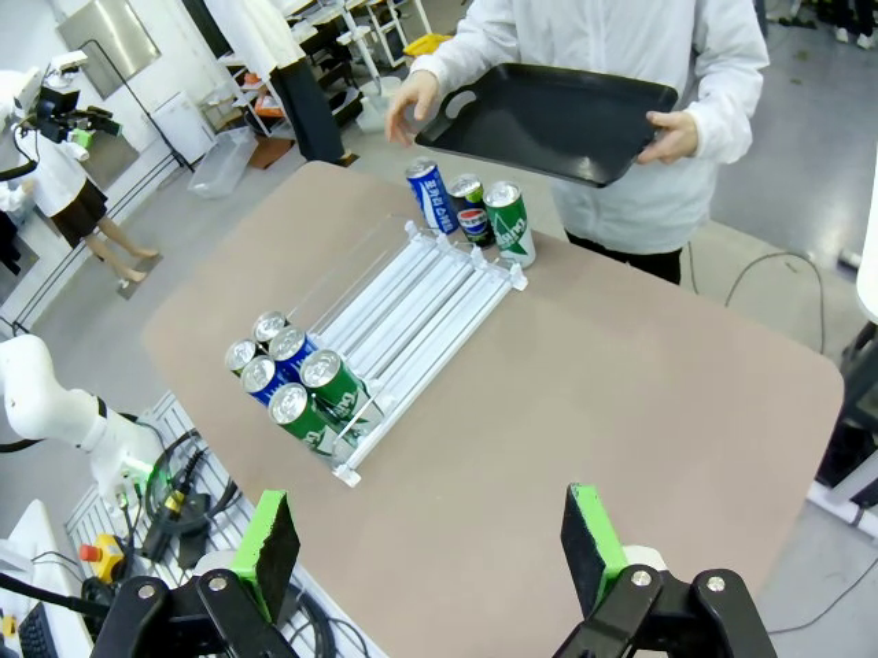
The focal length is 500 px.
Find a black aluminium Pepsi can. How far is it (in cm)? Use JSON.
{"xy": [464, 192], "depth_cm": 69.6}
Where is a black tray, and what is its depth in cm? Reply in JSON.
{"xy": [574, 126], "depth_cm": 61.6}
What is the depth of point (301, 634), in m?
0.657
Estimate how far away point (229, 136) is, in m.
3.086
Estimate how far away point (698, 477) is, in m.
0.487
